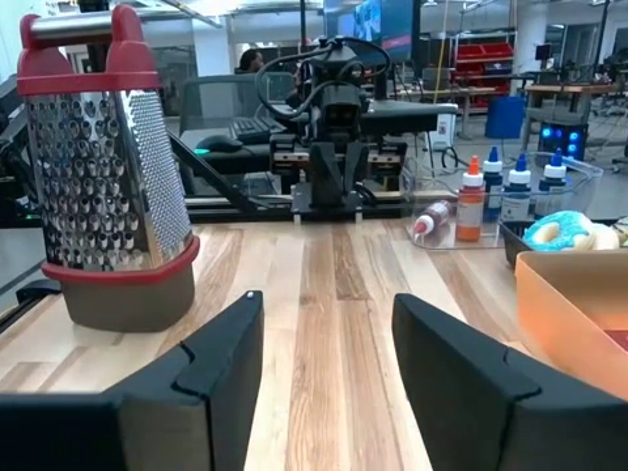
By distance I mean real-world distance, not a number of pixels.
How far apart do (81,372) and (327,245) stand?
377 millimetres

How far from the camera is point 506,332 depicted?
1.393ft

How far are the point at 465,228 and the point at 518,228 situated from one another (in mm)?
86

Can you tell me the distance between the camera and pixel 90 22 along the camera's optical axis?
1.173ft

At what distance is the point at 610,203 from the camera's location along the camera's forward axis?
3.61 m

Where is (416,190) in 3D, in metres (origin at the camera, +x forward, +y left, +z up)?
(0.688, -0.162, 0.072)

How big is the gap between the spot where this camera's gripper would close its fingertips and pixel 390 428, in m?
0.24

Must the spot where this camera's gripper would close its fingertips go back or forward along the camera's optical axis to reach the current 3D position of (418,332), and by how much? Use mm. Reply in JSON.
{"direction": "back", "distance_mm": 20}

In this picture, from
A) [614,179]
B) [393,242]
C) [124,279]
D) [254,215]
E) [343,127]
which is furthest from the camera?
[614,179]

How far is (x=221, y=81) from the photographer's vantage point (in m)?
2.07

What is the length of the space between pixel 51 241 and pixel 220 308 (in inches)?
7.31

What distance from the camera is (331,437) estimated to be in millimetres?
305

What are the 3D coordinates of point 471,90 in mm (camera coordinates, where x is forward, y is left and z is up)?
(4914, -1773, 1634)

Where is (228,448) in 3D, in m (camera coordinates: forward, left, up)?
(0.072, 0.015, -0.036)

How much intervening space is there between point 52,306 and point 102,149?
0.24m

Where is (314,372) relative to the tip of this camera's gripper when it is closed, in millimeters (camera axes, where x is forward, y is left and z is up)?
(265, 4, -101)

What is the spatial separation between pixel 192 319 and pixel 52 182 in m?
0.19

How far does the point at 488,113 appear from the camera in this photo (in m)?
5.05

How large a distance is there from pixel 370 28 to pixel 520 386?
4.056 feet

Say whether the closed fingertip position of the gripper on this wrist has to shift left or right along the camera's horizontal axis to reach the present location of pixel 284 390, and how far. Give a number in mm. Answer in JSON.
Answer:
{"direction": "left", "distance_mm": 29}

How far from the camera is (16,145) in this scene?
594mm

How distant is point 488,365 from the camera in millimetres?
69

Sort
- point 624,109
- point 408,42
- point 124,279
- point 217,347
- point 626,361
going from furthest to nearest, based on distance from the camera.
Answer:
point 624,109 > point 408,42 > point 124,279 > point 626,361 > point 217,347

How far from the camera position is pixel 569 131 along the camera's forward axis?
459.8 centimetres

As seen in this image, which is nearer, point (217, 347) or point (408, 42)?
point (217, 347)

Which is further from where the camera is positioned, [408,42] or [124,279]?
[408,42]

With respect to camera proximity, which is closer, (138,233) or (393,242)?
(138,233)
